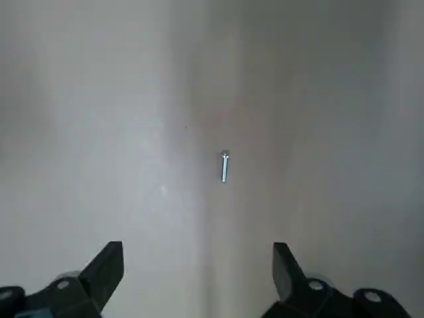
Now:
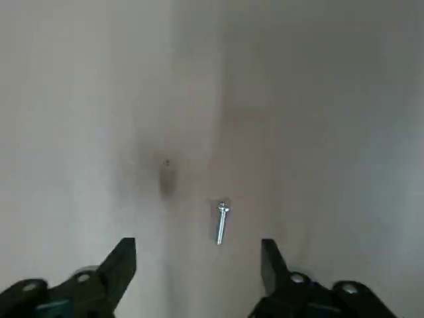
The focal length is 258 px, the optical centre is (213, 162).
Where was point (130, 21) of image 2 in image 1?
[157, 38]
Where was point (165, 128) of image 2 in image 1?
[183, 106]
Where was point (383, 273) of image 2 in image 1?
[334, 195]
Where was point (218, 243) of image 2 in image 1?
[223, 180]
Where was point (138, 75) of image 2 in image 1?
[163, 72]
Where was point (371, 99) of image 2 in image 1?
[315, 78]
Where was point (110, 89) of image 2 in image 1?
[146, 83]
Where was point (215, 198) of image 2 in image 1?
[220, 151]
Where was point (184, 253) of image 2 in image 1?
[200, 189]
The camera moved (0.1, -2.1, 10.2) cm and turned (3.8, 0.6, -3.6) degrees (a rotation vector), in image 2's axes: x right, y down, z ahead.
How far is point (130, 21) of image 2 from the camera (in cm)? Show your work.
Same point in image 1: (157, 38)
Lens distortion: small
Without the rotation = (157, 38) rotated by (-3.8, -0.6, 3.6) degrees = (163, 55)
Parallax in y = 55 - 21 = 34 px
Pixels from centre = 55 - 162 = -107 px
Depth = (focal length * move down - pixels from centre * move ahead) / parallax = (258 * (-2.1) - (-107) * 10.2) / 34 = (-541.8 - (-1091.4)) / 34 = 549.6 / 34 = 16.2 cm
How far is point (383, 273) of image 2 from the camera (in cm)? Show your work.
Same point in image 1: (334, 195)
Lens distortion: small
Without the rotation = (334, 195) rotated by (-3.8, -0.6, 3.6) degrees = (329, 220)
Parallax in x = 329 - 383 = -54 px
Pixels from centre = 329 - 213 = 116 px
Depth = (focal length * move right - pixels from centre * move ahead) / parallax = (258 * 0.1 - 116 * 10.2) / (-54) = (25.8 - 1183.2) / (-54) = -1157.4 / (-54) = 21.4 cm
